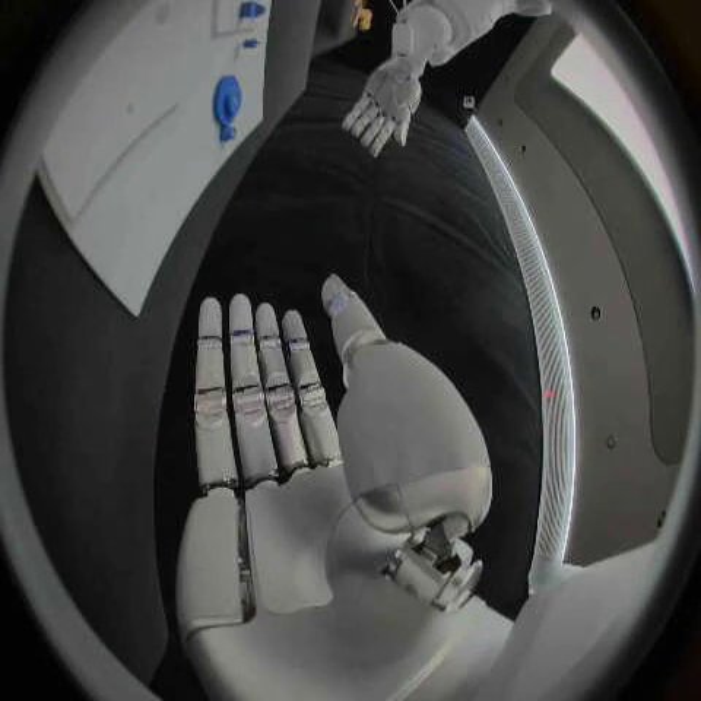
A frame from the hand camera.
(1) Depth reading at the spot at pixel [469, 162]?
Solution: 139.7 centimeters.
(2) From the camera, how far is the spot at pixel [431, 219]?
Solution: 93.6 centimeters.
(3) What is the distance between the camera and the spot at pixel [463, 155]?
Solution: 140.4 centimeters.
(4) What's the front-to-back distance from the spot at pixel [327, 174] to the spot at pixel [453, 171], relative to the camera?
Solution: 40.3 centimeters.
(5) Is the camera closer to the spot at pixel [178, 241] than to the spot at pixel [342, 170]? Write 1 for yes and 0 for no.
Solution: 1
